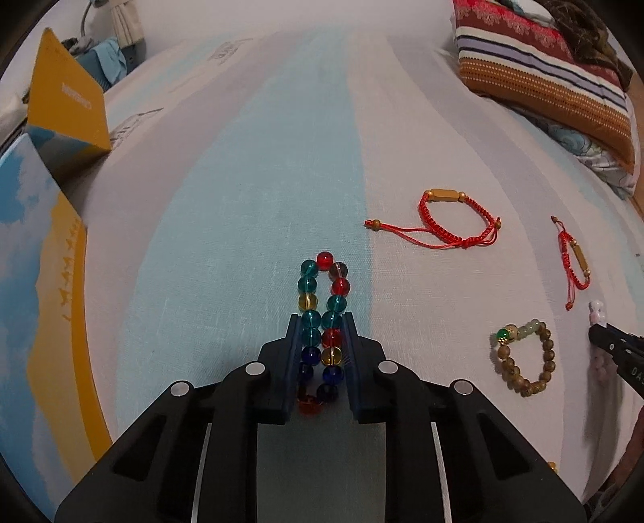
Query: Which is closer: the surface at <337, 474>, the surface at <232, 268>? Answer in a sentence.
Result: Weighing the surface at <337, 474> against the surface at <232, 268> for camera distance, the nearer is the surface at <337, 474>.
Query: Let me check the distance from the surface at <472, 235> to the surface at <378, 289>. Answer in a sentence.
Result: A straight line from the surface at <472, 235> to the surface at <378, 289> would be 0.089 m long.
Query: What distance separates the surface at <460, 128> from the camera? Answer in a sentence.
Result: The surface at <460, 128> appears at a camera distance of 0.278 m.
